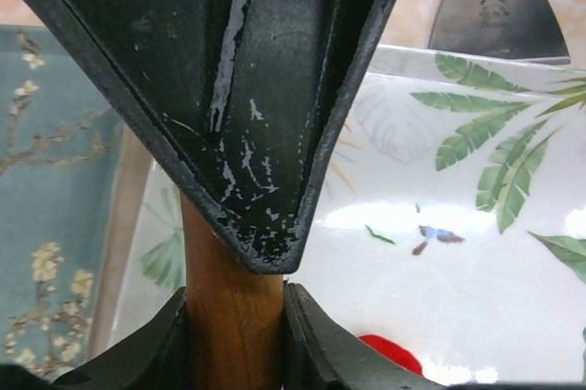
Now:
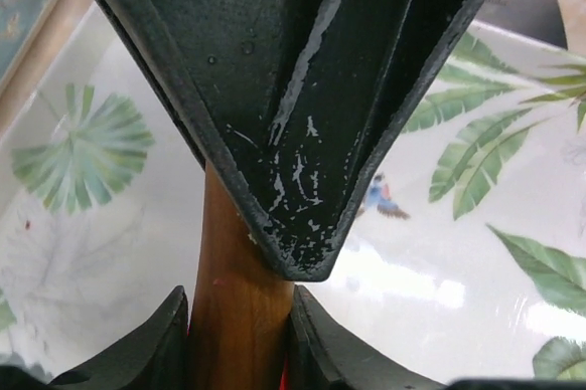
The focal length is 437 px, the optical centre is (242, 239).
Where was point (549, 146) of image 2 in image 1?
[567, 150]
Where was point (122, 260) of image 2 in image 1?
hidden
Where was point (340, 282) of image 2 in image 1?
[421, 304]
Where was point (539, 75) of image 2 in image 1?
[548, 90]
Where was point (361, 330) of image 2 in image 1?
[446, 339]
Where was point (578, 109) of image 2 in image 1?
out of view
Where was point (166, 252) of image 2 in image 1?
hidden
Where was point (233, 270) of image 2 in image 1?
moved
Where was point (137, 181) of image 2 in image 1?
hidden
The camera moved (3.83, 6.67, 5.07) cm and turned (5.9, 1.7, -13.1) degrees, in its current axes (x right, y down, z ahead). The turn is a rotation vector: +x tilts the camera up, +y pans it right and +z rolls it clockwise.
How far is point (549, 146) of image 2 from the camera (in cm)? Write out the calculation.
Same point in image 1: (567, 150)
Lens distortion: small
With the camera's turn undone = (567, 150) rotated by (-5.9, -1.7, 13.1) degrees = (552, 269)
Parallax in y = 269 - 146 = 123 px
Pixels from centre = 269 - 239 = 30 px
Depth = (focal length · move down - pixels from centre · move ahead) / parallax = (437 · 6.67 - 30 · 5.07) / 123 = (2914.79 - 152.1) / 123 = 2762.69 / 123 = 22.5 cm
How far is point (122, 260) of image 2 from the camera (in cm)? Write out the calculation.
Same point in image 1: hidden, so can't triangulate
Depth by eye ≈ 20.5 cm
